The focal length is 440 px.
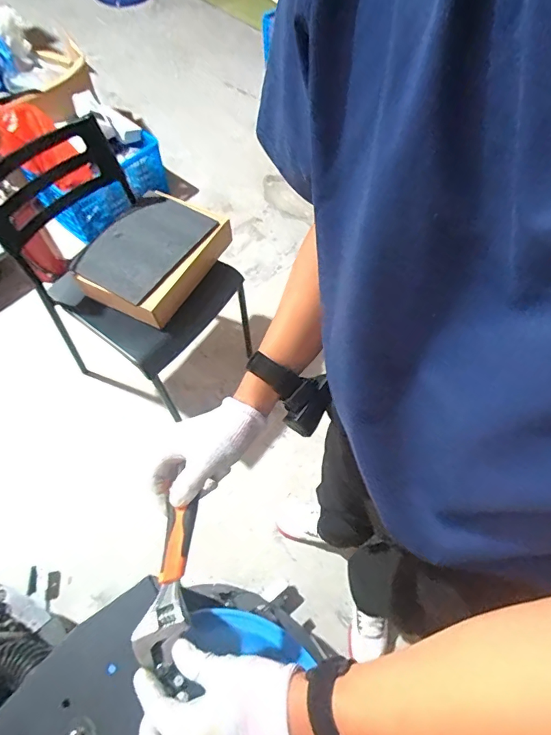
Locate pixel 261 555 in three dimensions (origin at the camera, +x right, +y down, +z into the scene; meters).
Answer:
(-0.039, 0.545, 1.299)

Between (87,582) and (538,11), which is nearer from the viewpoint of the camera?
(538,11)

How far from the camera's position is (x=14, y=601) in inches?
44.26

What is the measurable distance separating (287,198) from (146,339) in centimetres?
116.2

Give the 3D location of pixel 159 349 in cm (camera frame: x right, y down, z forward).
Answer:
(-29.3, -4.7, 115.3)

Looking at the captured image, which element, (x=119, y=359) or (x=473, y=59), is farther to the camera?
(x=119, y=359)

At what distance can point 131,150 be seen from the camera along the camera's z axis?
5.907ft

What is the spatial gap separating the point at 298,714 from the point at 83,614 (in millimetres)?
1131

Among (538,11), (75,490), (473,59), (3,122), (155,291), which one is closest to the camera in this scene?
(538,11)

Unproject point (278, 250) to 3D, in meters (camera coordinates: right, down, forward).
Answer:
(0.015, -0.498, 1.891)

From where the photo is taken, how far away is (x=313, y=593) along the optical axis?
1.24 metres

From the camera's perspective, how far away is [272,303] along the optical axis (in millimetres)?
1761

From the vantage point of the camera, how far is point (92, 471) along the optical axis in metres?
1.86

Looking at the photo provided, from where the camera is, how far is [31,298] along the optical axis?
1805 mm

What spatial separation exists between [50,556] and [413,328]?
1837 mm

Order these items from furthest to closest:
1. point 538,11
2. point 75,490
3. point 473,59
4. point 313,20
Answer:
point 75,490 → point 313,20 → point 473,59 → point 538,11

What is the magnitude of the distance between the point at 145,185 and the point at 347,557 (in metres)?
1.60

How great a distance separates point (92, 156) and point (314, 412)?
1.00 meters

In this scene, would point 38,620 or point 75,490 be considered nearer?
point 38,620

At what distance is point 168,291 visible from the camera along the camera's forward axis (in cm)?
113.8

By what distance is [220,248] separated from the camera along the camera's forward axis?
1249mm

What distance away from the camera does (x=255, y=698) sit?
0.34 m

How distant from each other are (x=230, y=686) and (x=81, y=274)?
1.01 meters
